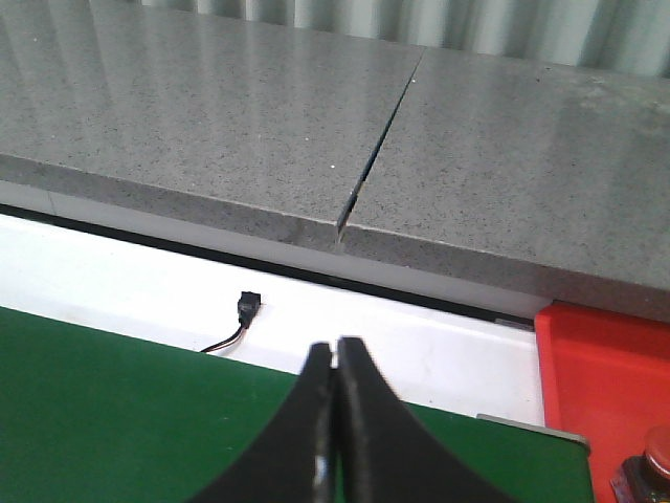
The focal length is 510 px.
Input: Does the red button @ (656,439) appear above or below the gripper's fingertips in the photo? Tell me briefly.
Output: The red button @ (656,439) appears below the gripper's fingertips in the photo.
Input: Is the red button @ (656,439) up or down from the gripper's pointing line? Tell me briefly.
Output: The gripper should go down.
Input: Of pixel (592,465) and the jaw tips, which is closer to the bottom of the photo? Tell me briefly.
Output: Pixel (592,465) is closer to the bottom edge than the jaw tips.
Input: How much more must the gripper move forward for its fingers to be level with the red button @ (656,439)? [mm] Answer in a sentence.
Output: Depth-wise, along the approach, the red button @ (656,439) lies in front of the fingers by 195 mm.
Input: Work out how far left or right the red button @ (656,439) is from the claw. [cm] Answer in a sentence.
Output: The TCP must translate sideways to align with the red button @ (656,439), by 22 cm right.
